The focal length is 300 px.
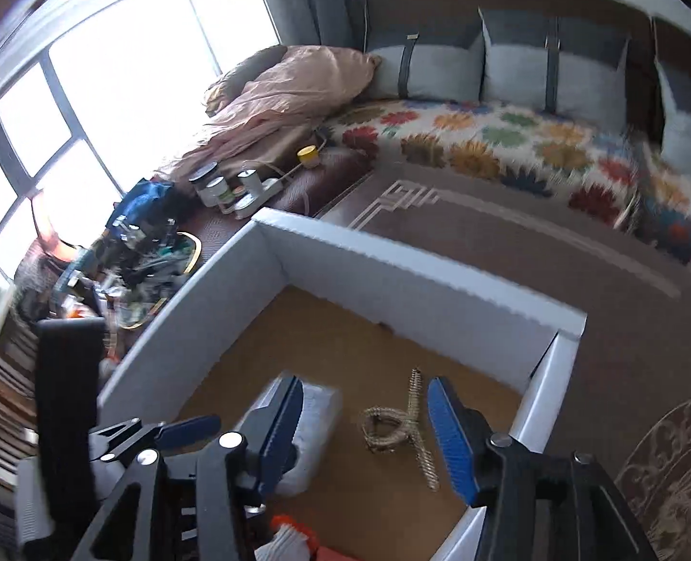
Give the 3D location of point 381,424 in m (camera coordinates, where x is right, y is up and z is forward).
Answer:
(0.029, -0.118, 0.220)

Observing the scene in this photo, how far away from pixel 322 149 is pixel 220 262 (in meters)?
0.694

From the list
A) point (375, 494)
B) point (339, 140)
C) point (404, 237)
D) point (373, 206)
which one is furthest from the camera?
point (339, 140)

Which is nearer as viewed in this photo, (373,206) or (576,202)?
(373,206)

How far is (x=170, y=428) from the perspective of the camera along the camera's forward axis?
15.6cm

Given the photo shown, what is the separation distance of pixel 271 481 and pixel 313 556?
0.539 ft

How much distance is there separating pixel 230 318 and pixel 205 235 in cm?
44.4

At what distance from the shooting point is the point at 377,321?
284 millimetres

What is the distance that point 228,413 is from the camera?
261mm

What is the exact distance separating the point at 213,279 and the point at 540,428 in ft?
0.963

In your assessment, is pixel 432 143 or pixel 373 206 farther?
pixel 432 143

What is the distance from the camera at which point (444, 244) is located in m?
0.351

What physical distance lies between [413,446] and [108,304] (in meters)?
0.648

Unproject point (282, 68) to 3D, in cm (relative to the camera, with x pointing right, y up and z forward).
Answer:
(-26.2, 85.8, 94.6)

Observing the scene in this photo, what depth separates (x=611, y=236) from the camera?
29.0 centimetres

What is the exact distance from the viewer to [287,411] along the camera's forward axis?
0.306ft

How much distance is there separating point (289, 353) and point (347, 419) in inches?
3.73

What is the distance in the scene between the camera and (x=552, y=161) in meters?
0.560

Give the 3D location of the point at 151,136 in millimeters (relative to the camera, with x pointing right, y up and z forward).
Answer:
(-1776, 1360, 2039)

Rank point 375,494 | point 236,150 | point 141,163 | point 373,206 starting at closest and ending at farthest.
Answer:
point 375,494 → point 373,206 → point 236,150 → point 141,163

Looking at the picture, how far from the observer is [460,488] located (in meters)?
0.064

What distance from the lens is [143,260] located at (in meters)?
0.480

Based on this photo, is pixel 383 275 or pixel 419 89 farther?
pixel 419 89
